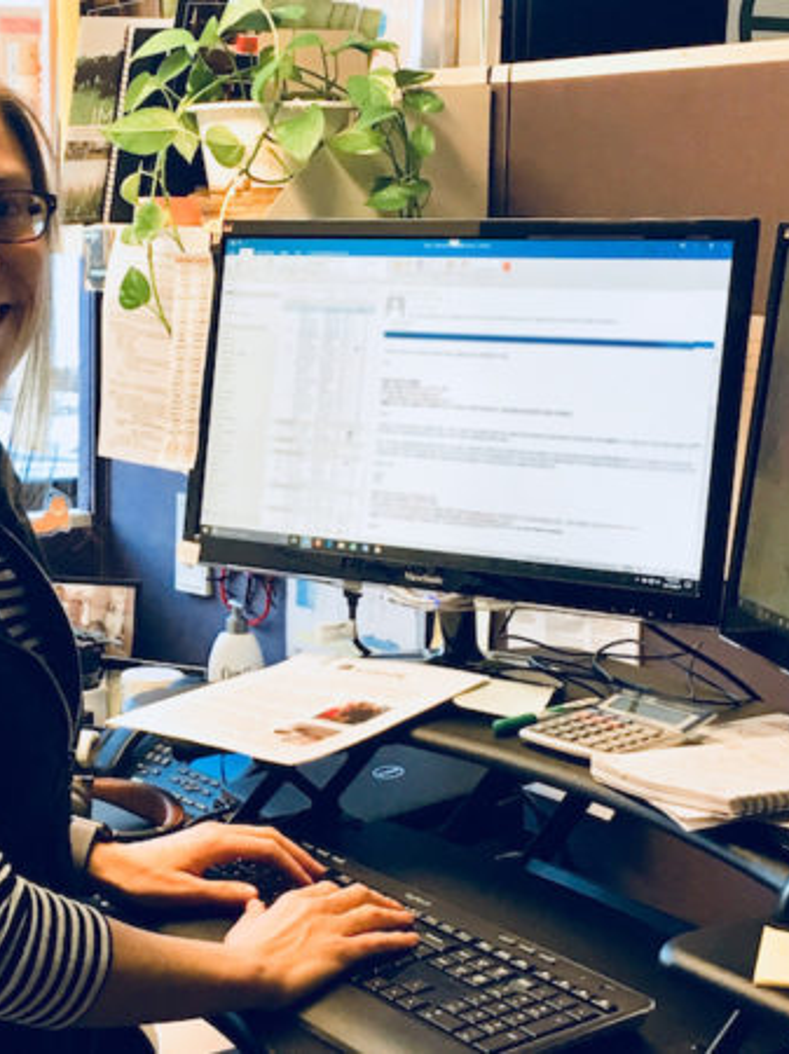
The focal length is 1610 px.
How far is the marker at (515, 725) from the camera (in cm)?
135.5
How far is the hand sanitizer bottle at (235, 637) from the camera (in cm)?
214.6
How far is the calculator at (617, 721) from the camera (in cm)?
131.2
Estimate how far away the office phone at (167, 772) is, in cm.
158.3
